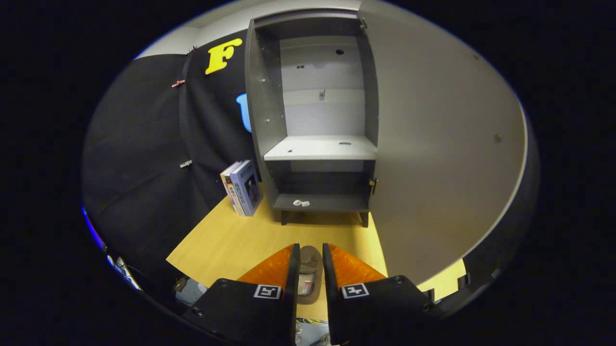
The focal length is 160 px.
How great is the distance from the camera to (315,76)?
1.671 ft

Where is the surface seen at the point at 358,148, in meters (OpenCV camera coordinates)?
(0.141, -0.106, 0.454)

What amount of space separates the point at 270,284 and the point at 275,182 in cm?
48.4

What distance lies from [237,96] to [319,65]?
1.611 feet

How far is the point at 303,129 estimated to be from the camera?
64.4cm

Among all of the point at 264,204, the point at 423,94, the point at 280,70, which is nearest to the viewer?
the point at 423,94

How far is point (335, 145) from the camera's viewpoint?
49.2 cm

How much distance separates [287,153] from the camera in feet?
1.477

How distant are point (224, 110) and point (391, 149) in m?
0.894

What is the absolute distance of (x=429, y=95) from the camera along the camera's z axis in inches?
5.11

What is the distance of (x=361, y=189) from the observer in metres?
0.573

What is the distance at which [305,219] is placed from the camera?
1.982ft

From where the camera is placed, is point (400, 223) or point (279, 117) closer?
point (400, 223)

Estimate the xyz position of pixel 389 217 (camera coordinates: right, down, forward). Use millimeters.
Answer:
(170, 97, 305)

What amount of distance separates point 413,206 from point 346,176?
46.2cm

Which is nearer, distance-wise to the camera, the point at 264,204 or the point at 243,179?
the point at 243,179

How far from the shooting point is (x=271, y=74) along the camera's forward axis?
16.95 inches

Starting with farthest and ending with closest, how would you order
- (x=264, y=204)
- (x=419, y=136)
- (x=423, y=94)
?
(x=264, y=204), (x=419, y=136), (x=423, y=94)

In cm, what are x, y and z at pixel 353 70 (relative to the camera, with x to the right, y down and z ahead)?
(17.1, -50.6, 47.2)

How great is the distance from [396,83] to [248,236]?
0.686m

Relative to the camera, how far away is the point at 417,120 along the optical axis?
0.177m

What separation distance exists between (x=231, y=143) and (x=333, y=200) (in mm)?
693

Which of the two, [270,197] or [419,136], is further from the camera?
[270,197]
